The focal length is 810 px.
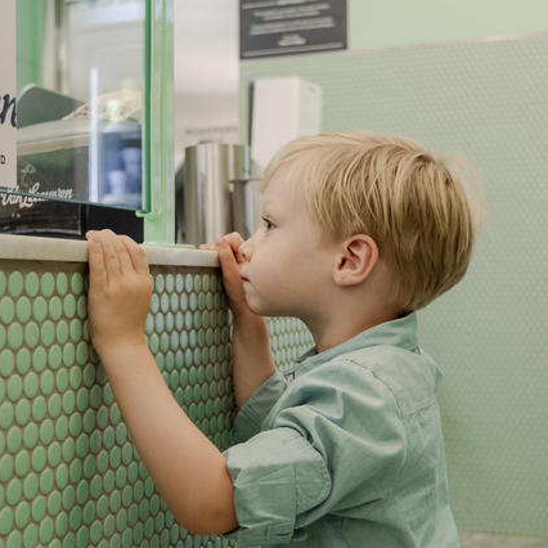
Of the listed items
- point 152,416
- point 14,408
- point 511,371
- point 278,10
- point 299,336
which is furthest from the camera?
point 278,10

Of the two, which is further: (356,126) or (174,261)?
(356,126)

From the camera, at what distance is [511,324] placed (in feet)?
6.69

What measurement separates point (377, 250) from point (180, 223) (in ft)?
2.48

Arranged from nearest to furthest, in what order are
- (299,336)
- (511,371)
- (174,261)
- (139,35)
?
(174,261)
(139,35)
(299,336)
(511,371)

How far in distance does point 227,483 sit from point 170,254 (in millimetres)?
221

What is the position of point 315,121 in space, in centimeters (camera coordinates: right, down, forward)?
(10, -38, 199)

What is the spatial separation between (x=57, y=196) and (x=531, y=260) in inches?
60.4

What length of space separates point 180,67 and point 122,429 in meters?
2.55

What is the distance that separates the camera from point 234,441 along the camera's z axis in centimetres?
96

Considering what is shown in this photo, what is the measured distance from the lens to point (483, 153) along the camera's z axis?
209 cm

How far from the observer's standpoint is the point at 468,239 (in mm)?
923

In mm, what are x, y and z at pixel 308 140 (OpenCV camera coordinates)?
(39, -152, 923)

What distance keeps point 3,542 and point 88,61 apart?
0.95 metres

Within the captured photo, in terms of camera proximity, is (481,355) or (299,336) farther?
(481,355)

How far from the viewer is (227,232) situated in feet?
4.71

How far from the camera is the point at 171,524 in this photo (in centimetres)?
78

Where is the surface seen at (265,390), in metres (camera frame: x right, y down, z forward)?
(-0.01, 0.13, 0.91)

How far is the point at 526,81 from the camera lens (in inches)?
80.8

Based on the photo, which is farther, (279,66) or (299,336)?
(279,66)

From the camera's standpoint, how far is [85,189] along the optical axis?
32.0 inches

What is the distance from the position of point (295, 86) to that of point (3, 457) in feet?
4.79

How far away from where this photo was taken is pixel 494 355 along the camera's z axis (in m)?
2.05
